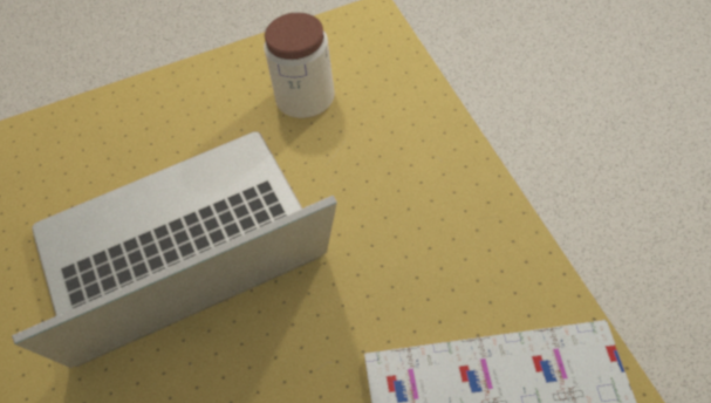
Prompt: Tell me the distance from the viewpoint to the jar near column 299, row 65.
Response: 94.5 centimetres from the camera.

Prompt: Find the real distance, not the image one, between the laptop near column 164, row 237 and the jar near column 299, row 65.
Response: My estimate is 25.9 centimetres.

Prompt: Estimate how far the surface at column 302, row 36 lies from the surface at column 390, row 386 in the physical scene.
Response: It's about 41.8 centimetres.

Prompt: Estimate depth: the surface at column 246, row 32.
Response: Approximately 213.6 centimetres.

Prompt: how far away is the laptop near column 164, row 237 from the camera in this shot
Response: Its depth is about 92.0 centimetres.

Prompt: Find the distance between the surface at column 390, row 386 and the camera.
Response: About 80.1 centimetres from the camera.

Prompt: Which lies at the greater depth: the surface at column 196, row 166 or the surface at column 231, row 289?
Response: The surface at column 196, row 166 sits farther back.

